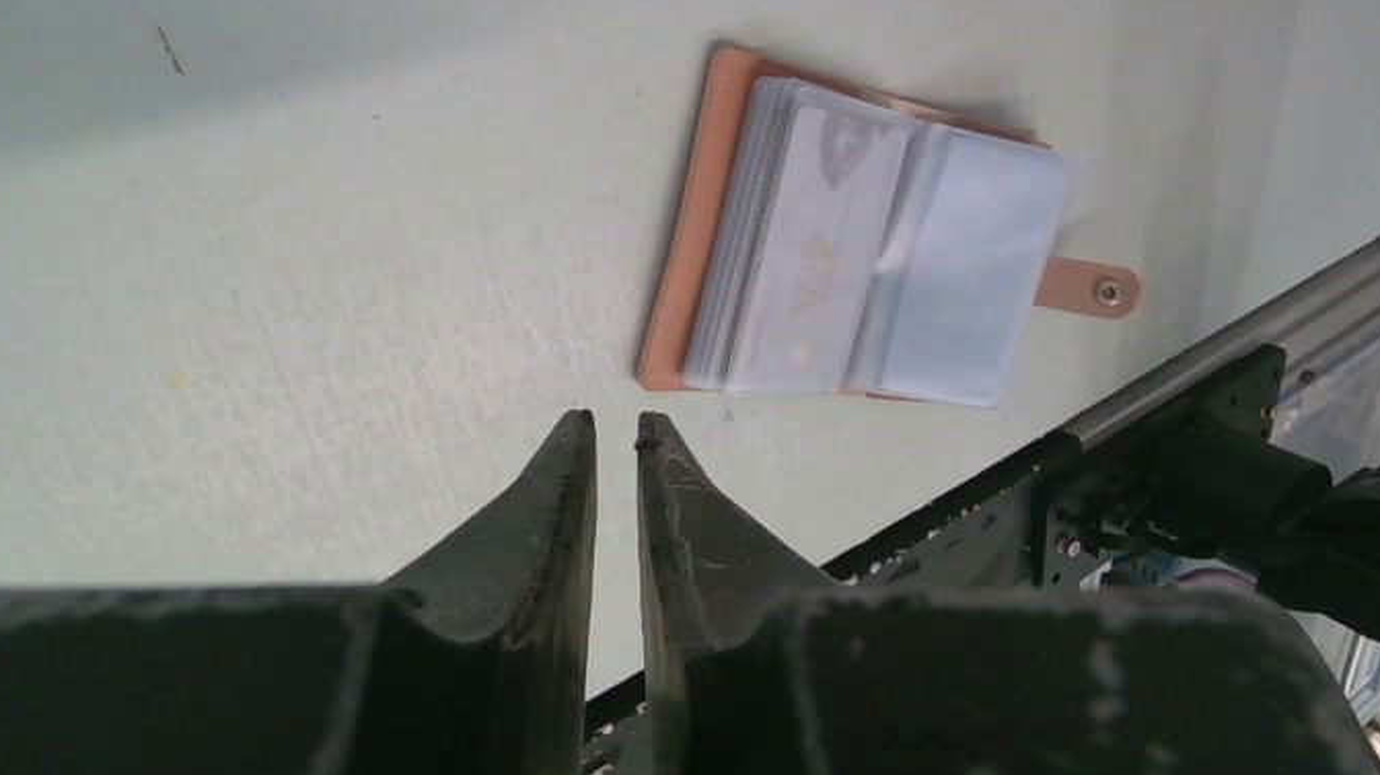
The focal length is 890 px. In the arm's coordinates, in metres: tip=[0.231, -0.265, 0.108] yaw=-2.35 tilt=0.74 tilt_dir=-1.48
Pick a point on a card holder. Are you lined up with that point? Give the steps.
Card holder: pixel (868, 251)
Spot straight below the gripper: (424, 285)
Gap right in the picture ≈ 0.146 m
Gap up in the picture ≈ -0.009 m, after correcting for the viewing angle (in raw pixels, the point is above the landing spot)
Picture right, in the arm's axes = (cos(yaw), sin(yaw)) = (cos(-2.35), sin(-2.35)) = (-0.703, -0.711)
Picture up, in the arm's axes = (-sin(yaw), cos(yaw)) = (0.711, -0.703)
Move = gap right × picture right + gap up × picture up = 0.146 × (-0.703, -0.711) + (-0.009) × (0.711, -0.703) = (-0.109, -0.097) m
Target = tip + move = (0.231, -0.265) + (-0.109, -0.097) = (0.122, -0.362) m
Distance to move = √((-0.109)² + (-0.097)²) = 0.146 m
Lined up (within 0.02 m)? 0.146 ≥ 0.02, so no
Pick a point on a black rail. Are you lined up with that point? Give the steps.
Black rail: pixel (1169, 426)
Spot straight below the gripper: (424, 285)
Gap right in the picture ≈ 0.370 m
Gap up in the picture ≈ -0.131 m
Picture right, in the arm's axes = (cos(yaw), sin(yaw)) = (cos(-2.35), sin(-2.35)) = (-0.703, -0.711)
Picture up, in the arm's axes = (-sin(yaw), cos(yaw)) = (0.711, -0.703)
Move = gap right × picture right + gap up × picture up = 0.370 × (-0.703, -0.711) + (-0.131) × (0.711, -0.703) = (-0.353, -0.171) m
Target = tip + move = (0.231, -0.265) + (-0.353, -0.171) = (-0.122, -0.436) m
Distance to move = √((-0.353)² + (-0.171)²) = 0.392 m
Lined up (within 0.02 m)? 0.392 ≥ 0.02, so no
